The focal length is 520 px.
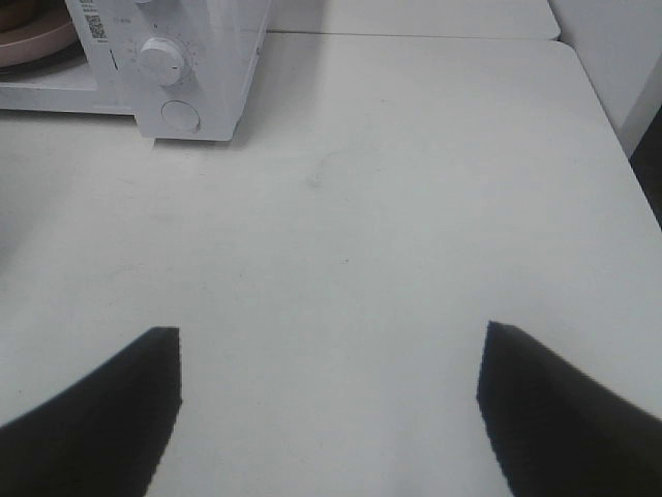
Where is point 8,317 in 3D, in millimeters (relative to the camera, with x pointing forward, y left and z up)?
(407, 251, -69)

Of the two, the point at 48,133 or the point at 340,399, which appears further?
the point at 48,133

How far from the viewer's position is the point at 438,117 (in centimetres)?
57.2

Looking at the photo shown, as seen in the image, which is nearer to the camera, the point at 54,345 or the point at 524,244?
the point at 54,345

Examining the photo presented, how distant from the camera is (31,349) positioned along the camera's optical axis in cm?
38.9

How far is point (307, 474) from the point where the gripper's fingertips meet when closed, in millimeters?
245

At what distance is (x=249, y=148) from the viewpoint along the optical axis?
0.54 meters

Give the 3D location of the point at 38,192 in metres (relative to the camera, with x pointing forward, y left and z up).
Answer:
(0.497, 0.279, 0.035)

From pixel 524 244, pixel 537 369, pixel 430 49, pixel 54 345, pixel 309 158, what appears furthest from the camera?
pixel 430 49

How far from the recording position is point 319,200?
488mm

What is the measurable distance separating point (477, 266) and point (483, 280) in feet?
0.04

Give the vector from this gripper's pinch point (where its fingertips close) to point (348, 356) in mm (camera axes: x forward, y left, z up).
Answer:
(262, -12, -63)

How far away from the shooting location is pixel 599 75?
60.3 centimetres

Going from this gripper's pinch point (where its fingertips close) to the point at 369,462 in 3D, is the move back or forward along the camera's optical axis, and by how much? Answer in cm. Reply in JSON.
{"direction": "forward", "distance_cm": 21.5}

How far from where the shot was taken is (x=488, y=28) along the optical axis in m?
0.70

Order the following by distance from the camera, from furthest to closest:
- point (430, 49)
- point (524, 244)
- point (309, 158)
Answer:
point (430, 49)
point (309, 158)
point (524, 244)

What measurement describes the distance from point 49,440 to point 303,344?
0.32 meters

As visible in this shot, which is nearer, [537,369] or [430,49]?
[537,369]

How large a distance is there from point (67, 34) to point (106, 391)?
0.56 m

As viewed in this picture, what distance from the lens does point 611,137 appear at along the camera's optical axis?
55.0 cm

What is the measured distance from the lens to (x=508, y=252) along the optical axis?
1.467 ft

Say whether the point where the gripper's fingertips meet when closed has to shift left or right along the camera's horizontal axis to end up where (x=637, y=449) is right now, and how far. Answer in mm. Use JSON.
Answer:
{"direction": "right", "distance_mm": 41}

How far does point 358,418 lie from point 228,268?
165 millimetres

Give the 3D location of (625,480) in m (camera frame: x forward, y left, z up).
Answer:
(0.068, -0.038, -0.033)

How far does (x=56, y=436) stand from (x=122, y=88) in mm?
466

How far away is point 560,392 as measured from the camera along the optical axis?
3.42 inches

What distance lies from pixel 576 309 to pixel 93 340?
37.4cm
